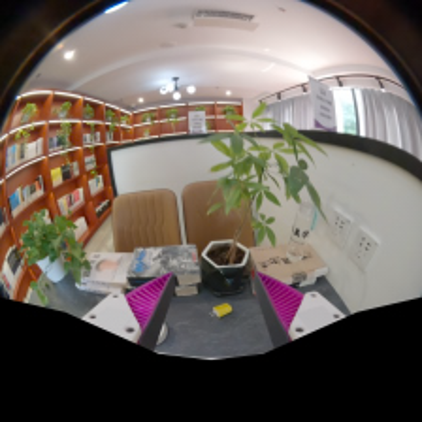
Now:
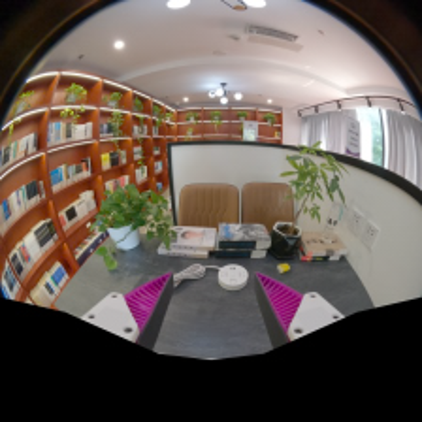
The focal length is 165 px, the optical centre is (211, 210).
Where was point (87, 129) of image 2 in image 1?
[38, 145]
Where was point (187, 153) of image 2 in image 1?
[127, 157]
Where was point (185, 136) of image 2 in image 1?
[142, 138]
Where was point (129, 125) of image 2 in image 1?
[79, 134]
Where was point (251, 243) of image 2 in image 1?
[171, 279]
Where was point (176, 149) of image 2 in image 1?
[116, 154]
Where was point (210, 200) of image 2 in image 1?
[144, 211]
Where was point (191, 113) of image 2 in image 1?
[147, 114]
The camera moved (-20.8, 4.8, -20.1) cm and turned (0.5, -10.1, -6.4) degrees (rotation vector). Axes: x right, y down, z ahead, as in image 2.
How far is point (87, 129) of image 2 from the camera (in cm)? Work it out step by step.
Same point in image 1: (38, 145)
Lens distortion: too large to triangulate
Estimated depth ≈ 136.4 cm
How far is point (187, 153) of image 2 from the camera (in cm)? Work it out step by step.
Same point in image 1: (127, 157)
Lens distortion: too large to triangulate
Estimated depth ≈ 157.4 cm
